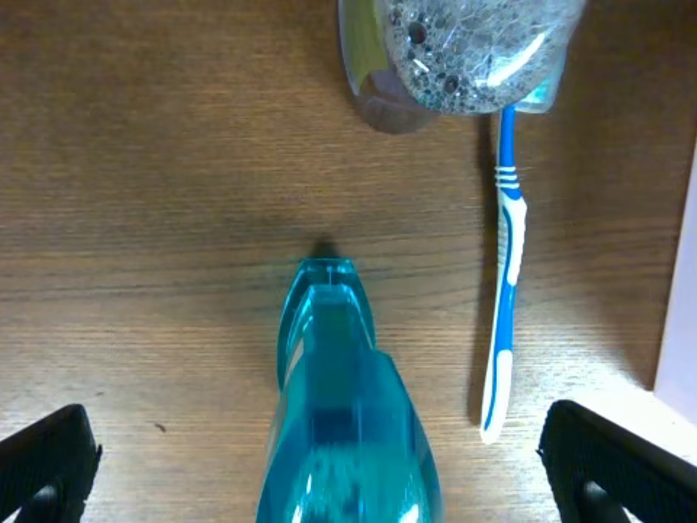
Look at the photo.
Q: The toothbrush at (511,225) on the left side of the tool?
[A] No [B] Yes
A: [A] No
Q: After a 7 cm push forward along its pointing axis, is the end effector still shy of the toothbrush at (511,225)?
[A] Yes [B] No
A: [A] Yes
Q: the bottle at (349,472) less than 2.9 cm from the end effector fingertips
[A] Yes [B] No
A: [A] Yes
